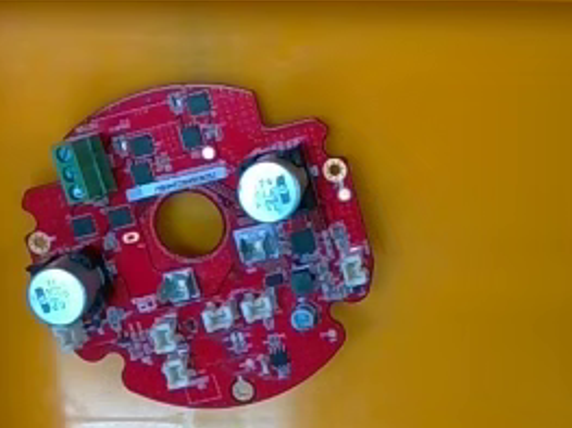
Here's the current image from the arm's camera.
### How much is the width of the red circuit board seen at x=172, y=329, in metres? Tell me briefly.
The red circuit board seen at x=172, y=329 is roughly 0.073 m across.

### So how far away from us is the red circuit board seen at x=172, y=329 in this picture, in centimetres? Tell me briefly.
The depth of the red circuit board seen at x=172, y=329 is 23.6 cm.

